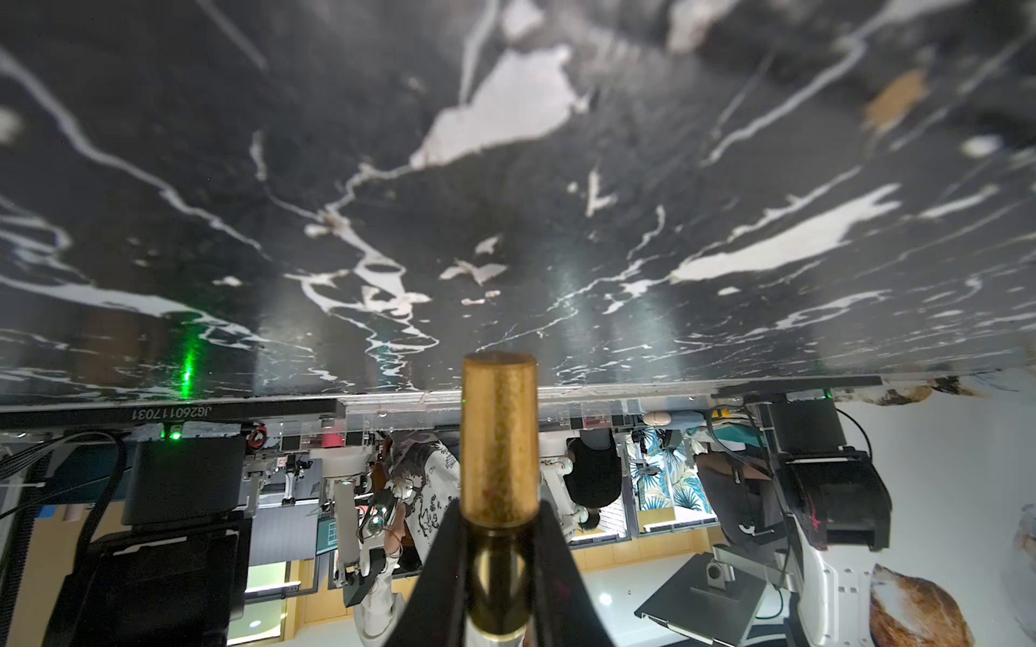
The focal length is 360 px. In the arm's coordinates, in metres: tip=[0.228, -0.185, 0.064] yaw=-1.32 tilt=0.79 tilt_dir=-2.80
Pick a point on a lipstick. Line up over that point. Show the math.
Lipstick: at (499, 437)
Going straight down, the gripper lands at: (492, 314)
Error right in the picture ≈ 0.001 m
Error up in the picture ≈ 0.028 m, after correcting for the viewing angle (in raw pixels, the point is below the landing spot)
Picture right, in the arm's axes = (cos(yaw), sin(yaw)) = (cos(-1.32), sin(-1.32)) = (0.248, -0.969)
Picture up, in the arm's axes = (-sin(yaw), cos(yaw)) = (0.969, 0.248)
Move = error right × picture right + error up × picture up = 0.001 × (0.248, -0.969) + 0.028 × (0.969, 0.248) = (0.027, 0.006) m
New position = tip + move = (0.228, -0.185) + (0.027, 0.006) = (0.255, -0.179) m
Distance to move = √(0.027² + 0.006²) = 0.028 m
Lined up already (within 0.02 m)? 0.028 ≥ 0.02, so no
